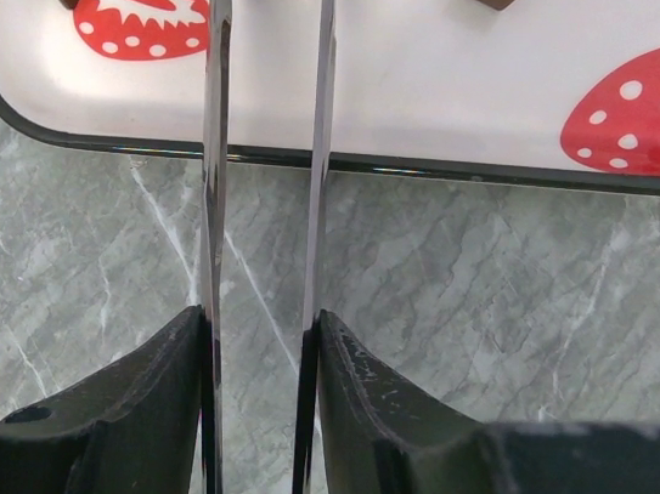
depth from camera for point (185, 236)
Answer in a sentence.
Its depth is about 206mm.
Point (260, 30) — depth? Tell me briefly.
Looks like 204mm.
How far away from the viewer does point (368, 456) sit? Tell me briefly.
Depth: 62mm.
Along the viewing direction, how far away is point (446, 128)? Answer in a sentence.
Point (446, 128) sits about 206mm away.
What is the depth value of point (446, 384)? Tell me briefly.
Roughly 210mm from the viewpoint.
What is the depth value of point (411, 217)? Tell me briefly.
210mm or so.
What distance is there between point (368, 456) and point (446, 128)? Answer in a sentence.
I'd say 165mm.
